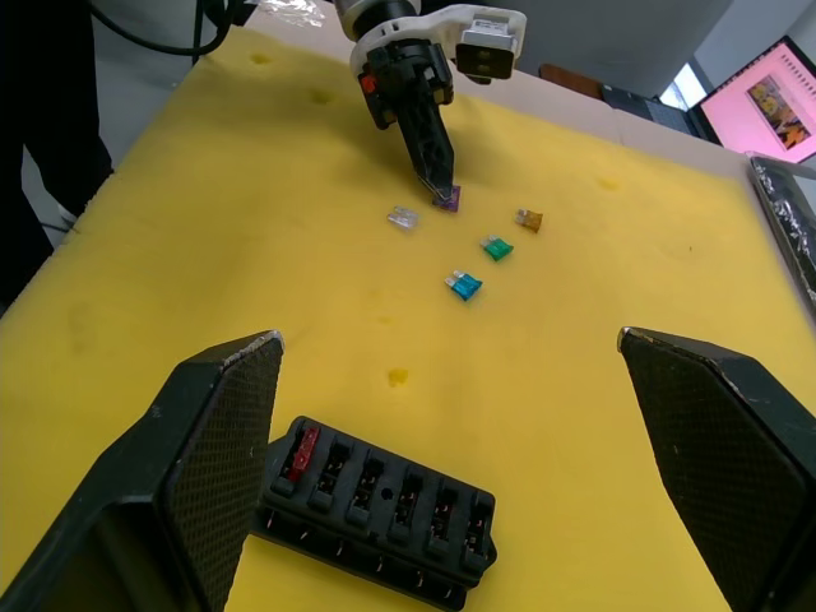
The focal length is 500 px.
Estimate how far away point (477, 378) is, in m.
0.264
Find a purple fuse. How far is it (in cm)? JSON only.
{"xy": [449, 204], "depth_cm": 34.6}
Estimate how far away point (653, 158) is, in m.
0.485
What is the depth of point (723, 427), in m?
0.070
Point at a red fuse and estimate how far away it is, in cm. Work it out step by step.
Position in the image: (310, 436)
Endpoints: (293, 480), (314, 427)
Apparent size = √((314 - 293)² + (480 - 427)²) = 57 px
Physical size ≈ 2.1 cm
Depth = focal length · physical size / apparent size = 500 · 2.1 / 57 = 18.4 cm
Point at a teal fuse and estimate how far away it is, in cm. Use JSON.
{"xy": [463, 283], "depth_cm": 30.2}
